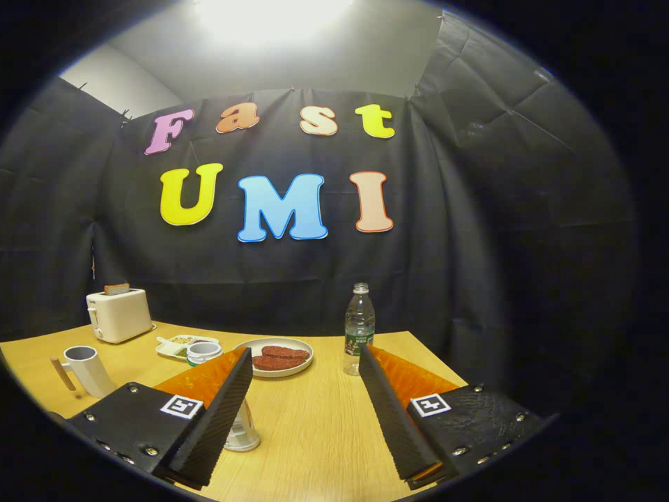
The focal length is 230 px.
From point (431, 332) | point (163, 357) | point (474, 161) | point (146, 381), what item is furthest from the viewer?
point (431, 332)

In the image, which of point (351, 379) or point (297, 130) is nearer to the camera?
point (351, 379)

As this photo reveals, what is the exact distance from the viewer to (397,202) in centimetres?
92.9

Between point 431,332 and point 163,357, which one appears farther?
point 431,332

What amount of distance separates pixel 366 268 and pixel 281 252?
0.344 meters

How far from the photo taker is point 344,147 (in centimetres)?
92.9

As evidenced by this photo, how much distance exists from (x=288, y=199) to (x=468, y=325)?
0.907 meters

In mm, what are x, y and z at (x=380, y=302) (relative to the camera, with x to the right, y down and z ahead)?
(191, 238, 907)

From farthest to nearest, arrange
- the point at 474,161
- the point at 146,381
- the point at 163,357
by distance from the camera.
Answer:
the point at 474,161 → the point at 163,357 → the point at 146,381

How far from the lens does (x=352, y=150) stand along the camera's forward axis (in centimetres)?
93.1

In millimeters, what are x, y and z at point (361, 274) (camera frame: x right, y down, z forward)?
(109, 106, 908)

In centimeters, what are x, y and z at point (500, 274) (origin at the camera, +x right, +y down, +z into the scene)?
(57.8, 8.2, 63.2)

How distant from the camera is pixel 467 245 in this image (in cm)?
75.1

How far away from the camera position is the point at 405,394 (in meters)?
0.081

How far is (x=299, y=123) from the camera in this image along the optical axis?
916mm

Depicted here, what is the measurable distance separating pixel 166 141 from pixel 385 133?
1.197m

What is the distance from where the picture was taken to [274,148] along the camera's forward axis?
0.901 meters

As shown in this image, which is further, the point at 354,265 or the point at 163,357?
the point at 354,265

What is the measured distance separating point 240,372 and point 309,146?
3.341 feet

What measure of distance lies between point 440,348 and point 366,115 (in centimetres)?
126.7

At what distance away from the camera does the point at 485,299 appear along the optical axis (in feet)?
2.193

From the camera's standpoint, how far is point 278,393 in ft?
1.168

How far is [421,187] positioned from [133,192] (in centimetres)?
149.8
